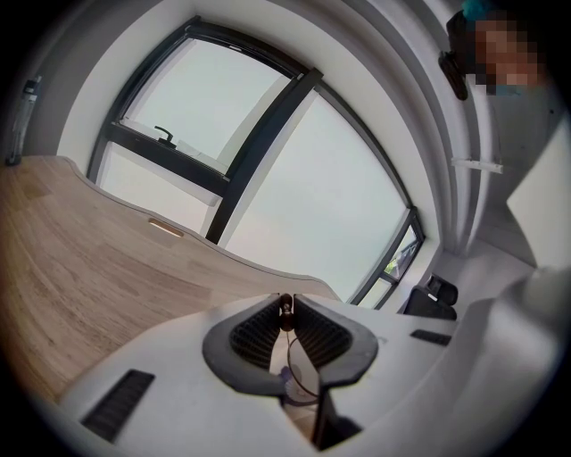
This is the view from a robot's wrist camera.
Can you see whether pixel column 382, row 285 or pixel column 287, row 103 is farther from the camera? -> Between pixel column 382, row 285 and pixel column 287, row 103, the more distant from the lens is pixel column 382, row 285.
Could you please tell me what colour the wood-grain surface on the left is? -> Light brown
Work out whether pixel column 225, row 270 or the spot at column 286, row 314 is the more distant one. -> Of pixel column 225, row 270 and the spot at column 286, row 314, the one sitting further away is pixel column 225, row 270.
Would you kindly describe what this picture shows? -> It is a tilted fisheye view of an indoor room, with a gripper's ribbed jaws in the foreground and a wood-grain surface to the left.
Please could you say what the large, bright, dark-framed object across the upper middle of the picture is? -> A window
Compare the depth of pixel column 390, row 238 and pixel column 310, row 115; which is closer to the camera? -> In this photo, of pixel column 390, row 238 and pixel column 310, row 115, the one closer to the camera is pixel column 310, row 115.
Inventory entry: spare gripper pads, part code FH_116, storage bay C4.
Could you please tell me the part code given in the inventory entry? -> The part code is FH_116.
